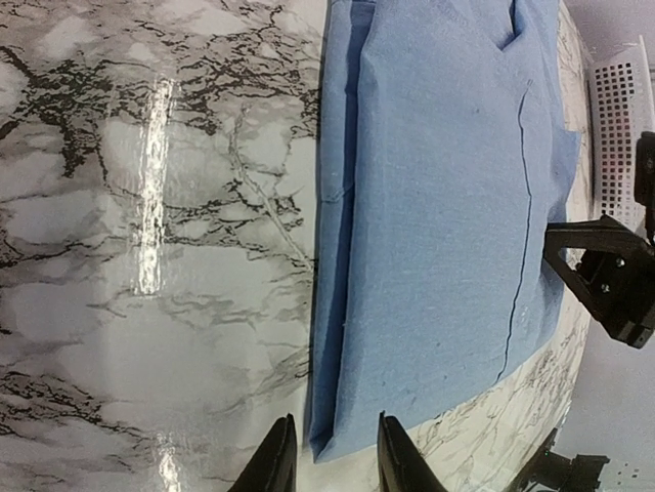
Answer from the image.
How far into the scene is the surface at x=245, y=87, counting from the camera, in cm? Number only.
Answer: 9.7
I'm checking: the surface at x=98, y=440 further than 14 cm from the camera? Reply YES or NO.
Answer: NO.
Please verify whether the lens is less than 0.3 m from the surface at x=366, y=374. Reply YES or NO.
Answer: YES.
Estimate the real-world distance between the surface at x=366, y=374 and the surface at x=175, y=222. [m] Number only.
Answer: 0.093
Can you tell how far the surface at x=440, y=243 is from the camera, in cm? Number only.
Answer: 14.4
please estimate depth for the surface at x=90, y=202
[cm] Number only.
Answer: 7.4
